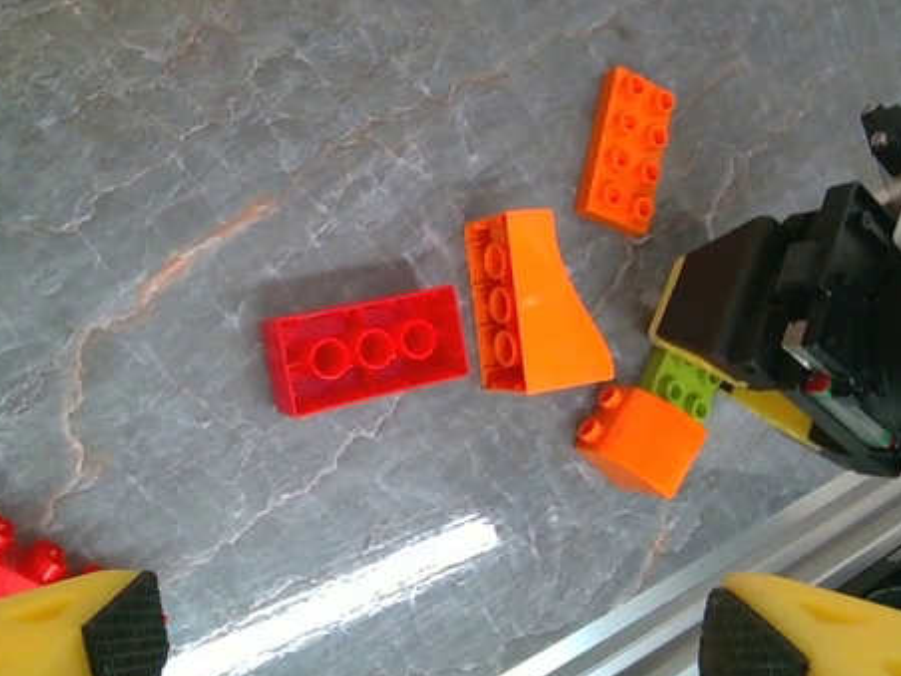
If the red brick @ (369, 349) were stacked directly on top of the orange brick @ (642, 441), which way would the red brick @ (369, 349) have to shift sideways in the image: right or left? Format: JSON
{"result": "right"}
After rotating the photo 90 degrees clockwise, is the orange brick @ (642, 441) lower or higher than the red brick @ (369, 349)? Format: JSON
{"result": "lower"}
